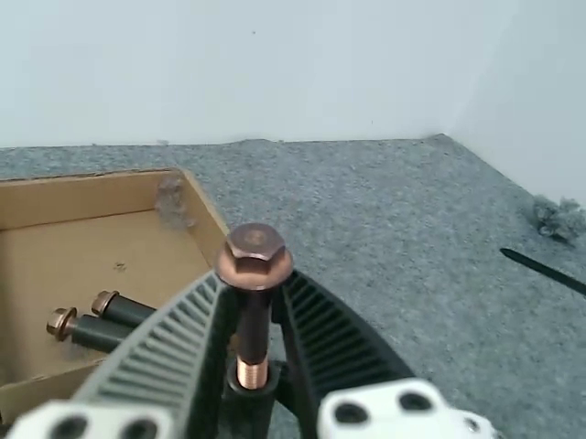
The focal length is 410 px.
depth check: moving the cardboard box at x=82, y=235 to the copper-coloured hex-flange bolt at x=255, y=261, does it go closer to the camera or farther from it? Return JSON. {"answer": "closer"}
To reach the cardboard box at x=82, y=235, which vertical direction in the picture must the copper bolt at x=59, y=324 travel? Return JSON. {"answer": "up"}
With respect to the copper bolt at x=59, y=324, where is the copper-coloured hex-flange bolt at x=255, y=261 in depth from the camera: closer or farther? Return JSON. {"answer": "closer"}
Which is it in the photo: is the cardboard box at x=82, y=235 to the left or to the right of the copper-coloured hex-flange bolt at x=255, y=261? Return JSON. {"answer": "left"}
